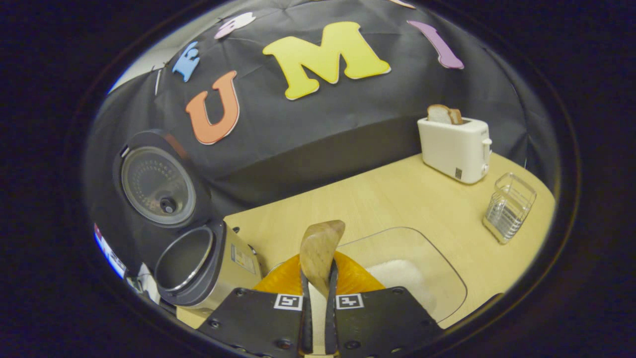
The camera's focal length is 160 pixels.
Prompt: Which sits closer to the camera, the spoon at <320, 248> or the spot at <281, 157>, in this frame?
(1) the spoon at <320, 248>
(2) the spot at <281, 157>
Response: 1

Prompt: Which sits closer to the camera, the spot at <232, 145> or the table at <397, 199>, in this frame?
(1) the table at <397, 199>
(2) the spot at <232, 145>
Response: 1

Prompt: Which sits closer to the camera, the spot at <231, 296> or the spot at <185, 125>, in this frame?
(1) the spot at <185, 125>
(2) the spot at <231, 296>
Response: 2

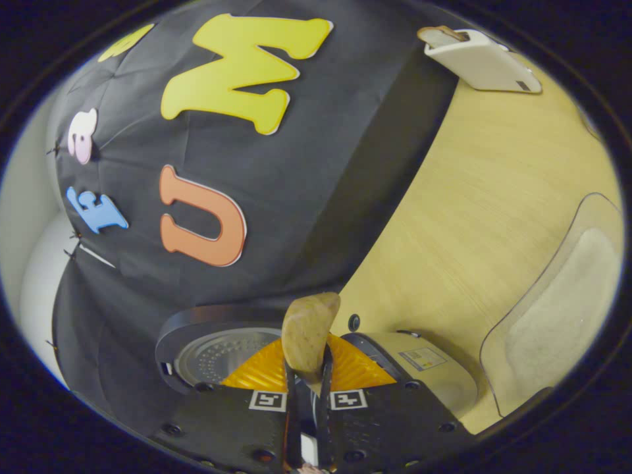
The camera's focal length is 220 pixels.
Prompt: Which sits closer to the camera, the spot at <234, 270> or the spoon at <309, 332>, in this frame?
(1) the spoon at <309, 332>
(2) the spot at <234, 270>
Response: 1

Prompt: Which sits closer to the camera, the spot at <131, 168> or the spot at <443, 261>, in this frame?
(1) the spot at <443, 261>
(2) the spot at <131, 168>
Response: 1

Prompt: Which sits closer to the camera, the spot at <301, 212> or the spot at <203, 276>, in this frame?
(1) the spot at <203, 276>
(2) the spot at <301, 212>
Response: 2

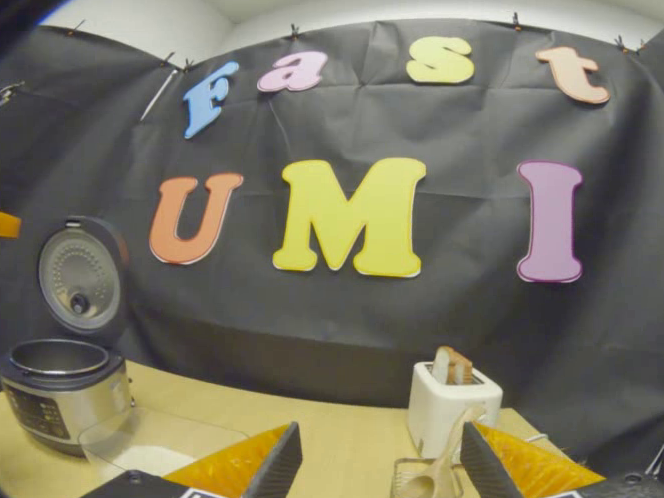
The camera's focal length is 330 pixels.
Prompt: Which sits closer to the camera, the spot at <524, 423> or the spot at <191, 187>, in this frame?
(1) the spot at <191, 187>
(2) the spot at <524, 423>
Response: 2

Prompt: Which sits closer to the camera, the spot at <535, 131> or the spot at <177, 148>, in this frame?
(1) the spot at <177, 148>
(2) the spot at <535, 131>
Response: 2

